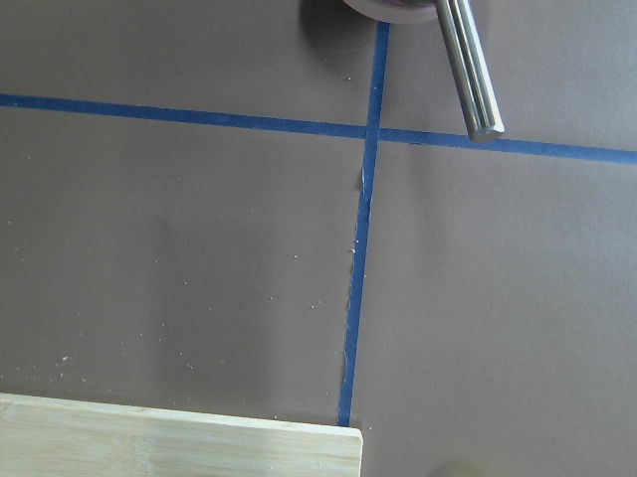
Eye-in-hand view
**Question:** Guess how far the spot at pixel (398, 210) is from the lens. In cm, please.
**Answer:** 37.3 cm

**Question:** Depth reading at the spot at pixel (109, 158) in cm?
**Answer:** 37.3 cm

**Question:** Need depth of the spot at pixel (246, 163) from the camera. In cm, please.
**Answer:** 37.3 cm

